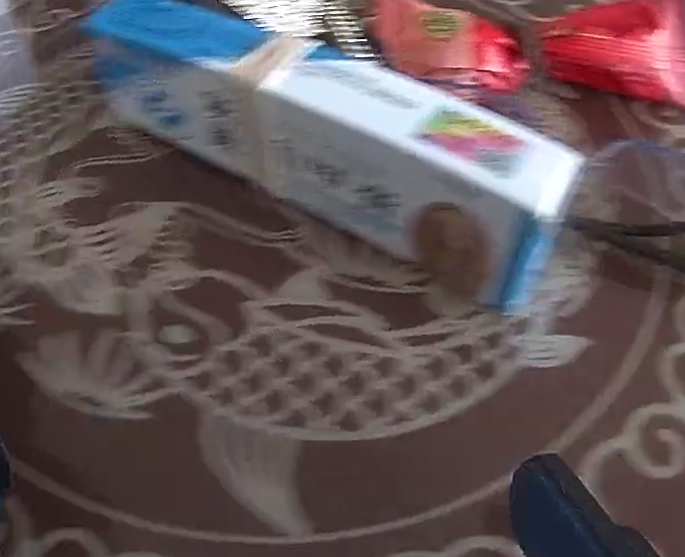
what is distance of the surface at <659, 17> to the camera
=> 7.4 inches
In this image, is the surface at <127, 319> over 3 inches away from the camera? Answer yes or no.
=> yes
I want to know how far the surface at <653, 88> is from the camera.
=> 7.6 inches
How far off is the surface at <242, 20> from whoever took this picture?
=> 6.4 inches
